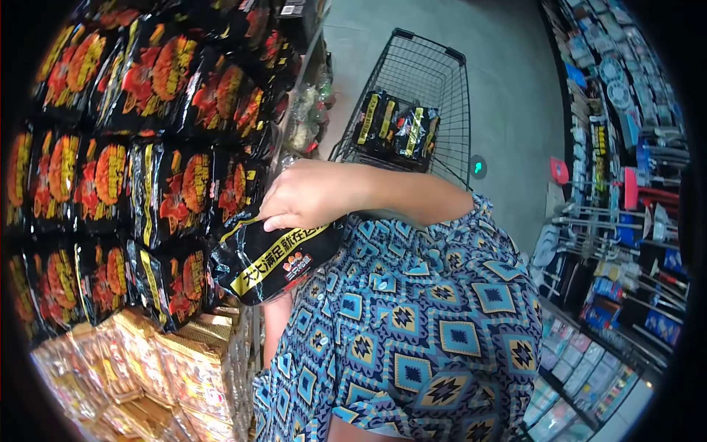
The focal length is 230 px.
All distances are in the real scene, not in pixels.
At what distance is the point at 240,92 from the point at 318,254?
1.369ft

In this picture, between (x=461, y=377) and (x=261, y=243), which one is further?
(x=261, y=243)

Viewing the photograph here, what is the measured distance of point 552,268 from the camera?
1561mm

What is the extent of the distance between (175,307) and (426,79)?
50.36 inches

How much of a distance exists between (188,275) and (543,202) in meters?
2.331

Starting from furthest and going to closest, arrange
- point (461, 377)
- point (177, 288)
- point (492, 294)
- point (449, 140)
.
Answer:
1. point (449, 140)
2. point (177, 288)
3. point (492, 294)
4. point (461, 377)

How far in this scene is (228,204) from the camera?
473 mm

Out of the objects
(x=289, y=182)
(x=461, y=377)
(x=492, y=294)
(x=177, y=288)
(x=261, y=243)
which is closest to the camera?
(x=461, y=377)

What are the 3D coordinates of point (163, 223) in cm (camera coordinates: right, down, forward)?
(-34.1, 0.6, 30.7)

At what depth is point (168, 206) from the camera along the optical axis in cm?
31.3

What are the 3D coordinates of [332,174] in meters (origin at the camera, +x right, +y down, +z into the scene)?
(-0.020, -0.051, 0.243)

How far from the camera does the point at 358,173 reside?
9.82 inches

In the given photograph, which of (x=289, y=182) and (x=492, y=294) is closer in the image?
(x=492, y=294)

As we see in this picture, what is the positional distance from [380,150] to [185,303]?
2.261 feet

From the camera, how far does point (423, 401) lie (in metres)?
0.125

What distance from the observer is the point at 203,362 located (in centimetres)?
35.9

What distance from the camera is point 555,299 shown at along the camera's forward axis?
1.369 meters

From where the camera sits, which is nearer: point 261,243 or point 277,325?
point 261,243

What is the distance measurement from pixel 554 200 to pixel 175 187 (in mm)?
2543

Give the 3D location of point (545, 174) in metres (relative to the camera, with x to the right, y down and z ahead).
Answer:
(1.777, -0.419, 1.470)

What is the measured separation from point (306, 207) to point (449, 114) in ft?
2.832

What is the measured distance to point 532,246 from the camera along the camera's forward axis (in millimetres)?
1552

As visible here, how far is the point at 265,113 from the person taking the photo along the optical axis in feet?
1.778
